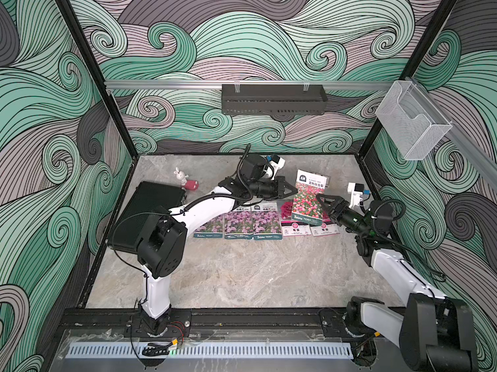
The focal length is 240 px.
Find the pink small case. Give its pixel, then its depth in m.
(190, 184), 1.102 m
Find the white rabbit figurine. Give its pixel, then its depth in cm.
(181, 175), 104.7 cm
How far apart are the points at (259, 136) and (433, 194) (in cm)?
73.0
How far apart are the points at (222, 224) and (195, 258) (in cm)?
16.8
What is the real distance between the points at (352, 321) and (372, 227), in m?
0.28
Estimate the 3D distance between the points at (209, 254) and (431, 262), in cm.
78.5
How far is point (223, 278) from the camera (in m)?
0.84
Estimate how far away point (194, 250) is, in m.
0.91
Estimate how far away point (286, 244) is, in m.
0.93
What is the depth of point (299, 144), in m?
1.24
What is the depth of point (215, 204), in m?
0.58
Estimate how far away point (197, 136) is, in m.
1.21
